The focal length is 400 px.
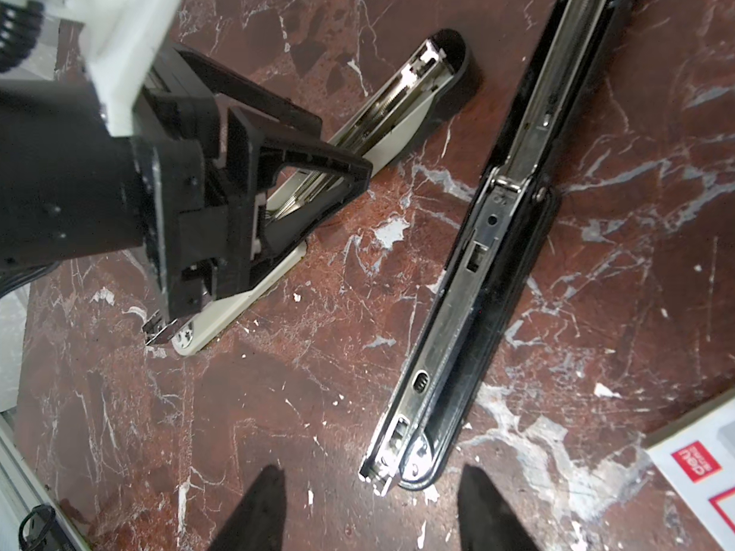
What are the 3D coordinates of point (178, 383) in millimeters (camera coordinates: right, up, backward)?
(-154, -82, -332)

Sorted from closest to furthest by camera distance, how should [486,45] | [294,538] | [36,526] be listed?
1. [486,45]
2. [294,538]
3. [36,526]

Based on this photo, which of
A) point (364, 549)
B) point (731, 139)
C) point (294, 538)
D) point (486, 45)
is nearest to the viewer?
point (731, 139)

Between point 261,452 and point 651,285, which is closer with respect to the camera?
point 651,285

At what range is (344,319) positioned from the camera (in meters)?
0.24

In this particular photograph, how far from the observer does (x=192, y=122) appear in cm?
13.0

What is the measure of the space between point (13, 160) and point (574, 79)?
0.19 m

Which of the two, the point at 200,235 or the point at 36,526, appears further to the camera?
the point at 36,526

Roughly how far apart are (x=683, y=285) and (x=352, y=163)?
137 millimetres

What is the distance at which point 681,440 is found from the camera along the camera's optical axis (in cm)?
14.0

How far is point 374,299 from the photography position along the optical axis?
226 millimetres

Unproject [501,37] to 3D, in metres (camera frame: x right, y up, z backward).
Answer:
(0.064, 0.107, -0.187)

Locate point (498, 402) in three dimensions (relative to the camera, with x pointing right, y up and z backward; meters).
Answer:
(0.060, -0.054, -0.187)

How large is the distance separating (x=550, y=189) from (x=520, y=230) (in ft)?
0.08

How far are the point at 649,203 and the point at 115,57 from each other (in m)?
0.19

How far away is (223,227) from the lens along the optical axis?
133 millimetres

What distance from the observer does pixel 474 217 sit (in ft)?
0.54

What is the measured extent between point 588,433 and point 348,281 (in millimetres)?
135

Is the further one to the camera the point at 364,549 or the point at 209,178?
the point at 364,549

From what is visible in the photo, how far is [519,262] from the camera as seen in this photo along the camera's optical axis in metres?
0.17

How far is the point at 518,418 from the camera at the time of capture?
18.2 cm

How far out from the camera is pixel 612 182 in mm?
161

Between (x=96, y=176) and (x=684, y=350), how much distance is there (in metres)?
0.21
